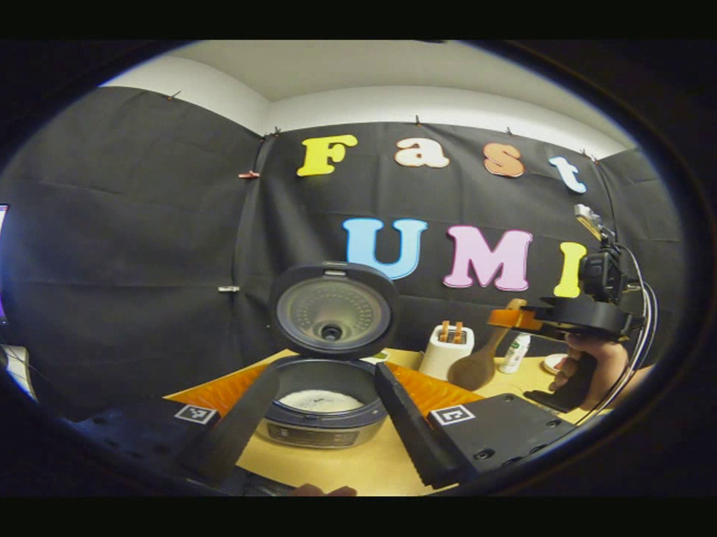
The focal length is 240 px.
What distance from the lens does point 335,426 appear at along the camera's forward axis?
0.825ft

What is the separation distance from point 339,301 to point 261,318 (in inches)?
30.80

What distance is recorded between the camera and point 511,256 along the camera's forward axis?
82.4cm

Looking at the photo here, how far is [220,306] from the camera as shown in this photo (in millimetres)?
962

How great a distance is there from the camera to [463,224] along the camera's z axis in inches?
34.54

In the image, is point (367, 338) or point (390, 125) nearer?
point (367, 338)

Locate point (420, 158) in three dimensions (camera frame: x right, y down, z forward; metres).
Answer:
(0.274, -0.528, 0.889)

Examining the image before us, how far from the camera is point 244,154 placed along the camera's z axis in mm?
991

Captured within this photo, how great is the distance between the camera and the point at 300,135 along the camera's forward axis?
0.983 m

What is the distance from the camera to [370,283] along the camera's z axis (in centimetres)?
38.9

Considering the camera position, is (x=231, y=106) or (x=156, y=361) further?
(x=231, y=106)

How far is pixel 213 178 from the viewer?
847 mm

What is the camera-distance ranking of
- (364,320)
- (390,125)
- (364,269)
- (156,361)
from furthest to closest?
(390,125) > (156,361) > (364,320) > (364,269)

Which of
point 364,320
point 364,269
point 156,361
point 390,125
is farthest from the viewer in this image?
point 390,125

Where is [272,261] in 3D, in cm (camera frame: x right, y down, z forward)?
(-39.0, -3.8, 103.5)

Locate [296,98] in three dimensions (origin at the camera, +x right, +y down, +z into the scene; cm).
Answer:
(-35.9, -130.1, 115.3)

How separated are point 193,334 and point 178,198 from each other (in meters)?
0.669

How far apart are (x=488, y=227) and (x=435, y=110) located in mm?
764

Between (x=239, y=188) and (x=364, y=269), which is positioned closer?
(x=364, y=269)

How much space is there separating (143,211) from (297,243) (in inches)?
26.21

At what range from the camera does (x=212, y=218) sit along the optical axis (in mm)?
881

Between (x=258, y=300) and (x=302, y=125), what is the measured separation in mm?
1122

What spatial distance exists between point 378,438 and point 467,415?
402 millimetres
